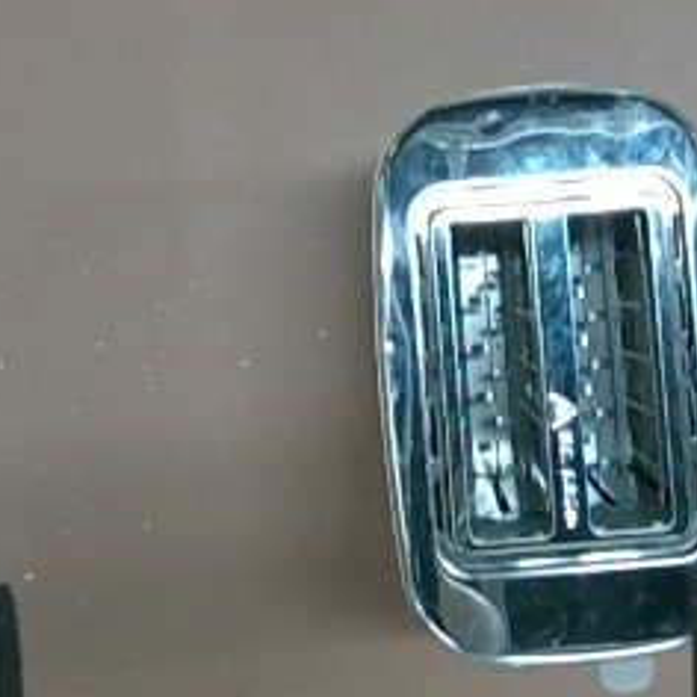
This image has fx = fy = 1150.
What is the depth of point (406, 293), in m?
0.50
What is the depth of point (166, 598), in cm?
66.0
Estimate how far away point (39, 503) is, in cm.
66.3
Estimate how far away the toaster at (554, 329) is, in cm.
49.2
